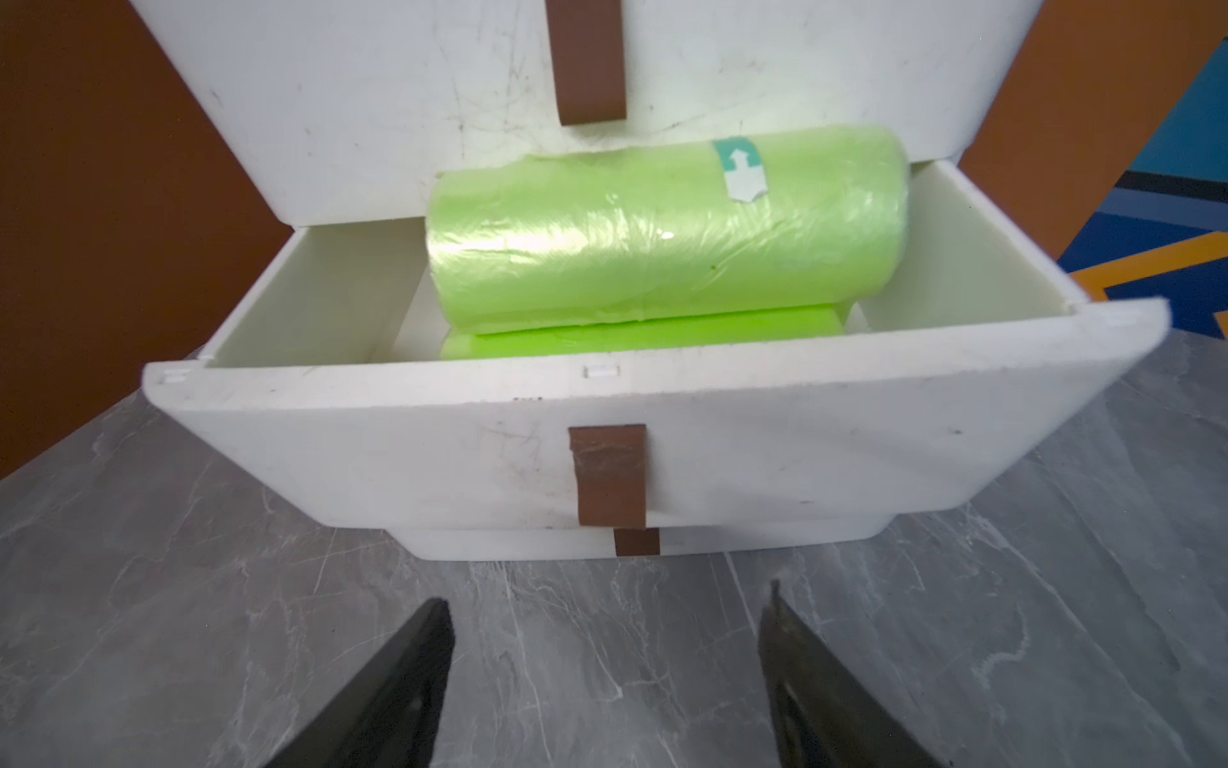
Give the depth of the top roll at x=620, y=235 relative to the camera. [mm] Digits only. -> 118
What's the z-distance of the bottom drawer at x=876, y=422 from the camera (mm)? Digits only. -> 115
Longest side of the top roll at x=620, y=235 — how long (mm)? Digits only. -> 131
